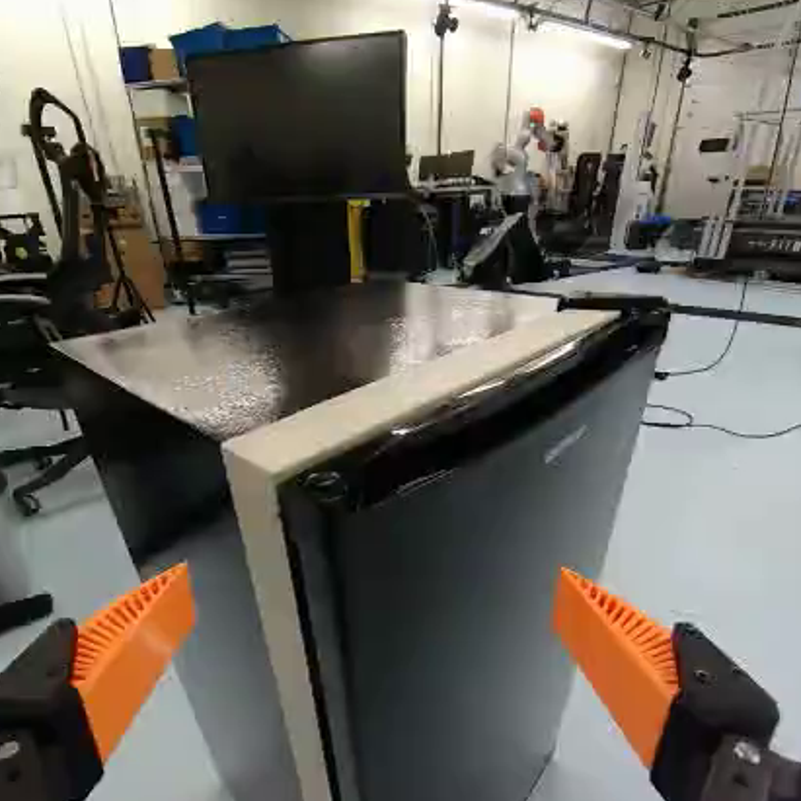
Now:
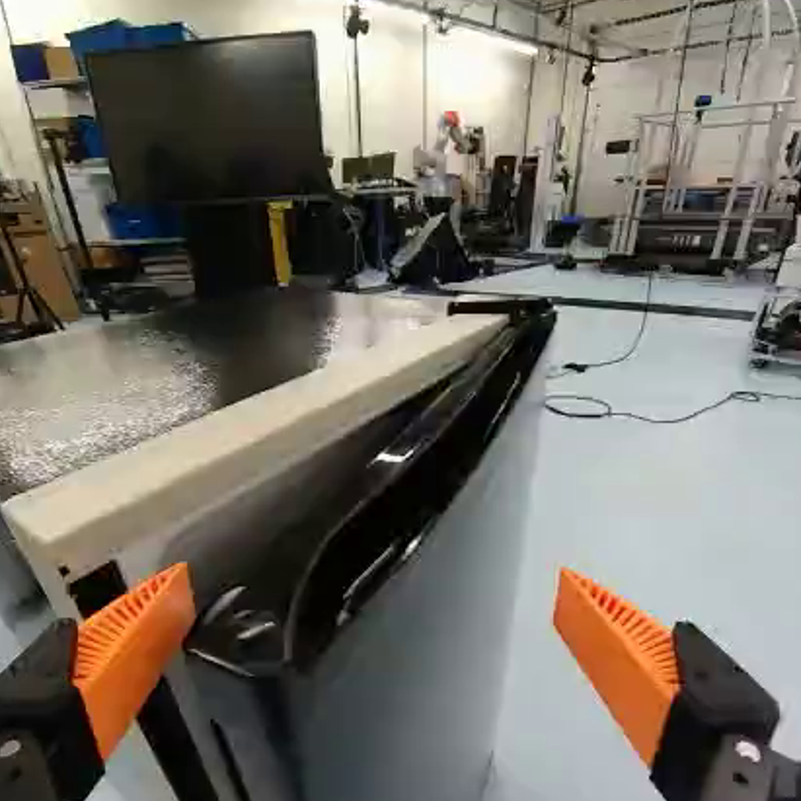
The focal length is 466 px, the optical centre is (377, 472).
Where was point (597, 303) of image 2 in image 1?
[683, 308]
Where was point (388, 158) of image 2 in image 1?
[467, 156]
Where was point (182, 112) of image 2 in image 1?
[273, 111]
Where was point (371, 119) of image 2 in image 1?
[452, 117]
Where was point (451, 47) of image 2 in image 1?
[538, 43]
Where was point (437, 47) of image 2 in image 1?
[524, 43]
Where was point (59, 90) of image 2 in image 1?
[160, 91]
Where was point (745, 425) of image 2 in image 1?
out of view
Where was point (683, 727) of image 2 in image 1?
on the gripper
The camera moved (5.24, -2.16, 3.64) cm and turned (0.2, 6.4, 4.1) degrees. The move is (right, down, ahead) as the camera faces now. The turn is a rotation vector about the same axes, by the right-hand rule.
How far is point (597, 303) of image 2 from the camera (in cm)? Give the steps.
Match in image 1: (683, 308)
Lens distortion: small
With the camera's turn undone = (683, 308) rotated by (-0.2, -6.4, -4.1) degrees = (602, 302)
Disparity in x = 602 − 597 = 5 px, too small to triangulate
Depth ≈ 421.5 cm
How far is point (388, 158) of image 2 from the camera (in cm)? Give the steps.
Match in image 1: (467, 156)
Lens distortion: small
With the camera's turn undone = (467, 156) rotated by (-0.2, -6.4, -4.1) degrees = (392, 159)
Disparity in x = 392 − 388 = 4 px, too small to triangulate
Depth ≈ 633.7 cm
